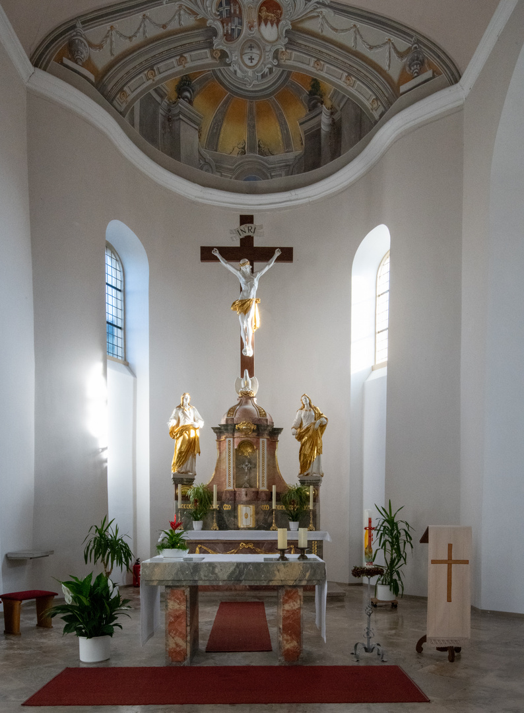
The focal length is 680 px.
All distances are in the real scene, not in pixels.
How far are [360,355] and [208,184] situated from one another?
4.66m

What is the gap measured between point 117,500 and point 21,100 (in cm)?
644

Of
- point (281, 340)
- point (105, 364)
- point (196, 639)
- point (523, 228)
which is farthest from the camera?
point (281, 340)

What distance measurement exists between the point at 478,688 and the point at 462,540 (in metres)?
1.33

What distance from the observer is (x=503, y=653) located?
21.7 feet

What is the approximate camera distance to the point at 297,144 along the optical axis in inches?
556

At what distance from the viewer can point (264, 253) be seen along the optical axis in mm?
11719

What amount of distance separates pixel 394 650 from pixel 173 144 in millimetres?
10321

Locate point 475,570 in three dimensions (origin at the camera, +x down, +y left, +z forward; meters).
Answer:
(2.76, -2.75, 8.79)

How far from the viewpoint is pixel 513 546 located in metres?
8.49

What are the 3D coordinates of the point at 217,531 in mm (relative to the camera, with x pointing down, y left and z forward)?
(2566, 655, 10039)

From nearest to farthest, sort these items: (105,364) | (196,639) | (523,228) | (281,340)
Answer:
(196,639) → (523,228) → (105,364) → (281,340)

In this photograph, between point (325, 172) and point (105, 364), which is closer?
point (105, 364)

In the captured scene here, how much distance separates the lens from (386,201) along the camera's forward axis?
37.9 feet

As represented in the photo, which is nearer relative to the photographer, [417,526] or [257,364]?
[417,526]

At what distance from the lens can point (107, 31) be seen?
10.9 metres

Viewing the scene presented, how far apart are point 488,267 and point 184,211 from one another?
21.4ft

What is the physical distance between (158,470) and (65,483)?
2675 mm

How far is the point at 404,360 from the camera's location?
10.6 meters

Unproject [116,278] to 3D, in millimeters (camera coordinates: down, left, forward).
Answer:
(-1466, 2728, 12805)

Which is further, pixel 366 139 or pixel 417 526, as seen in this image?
pixel 366 139

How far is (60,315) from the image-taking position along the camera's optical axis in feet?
33.0

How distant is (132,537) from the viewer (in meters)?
12.0
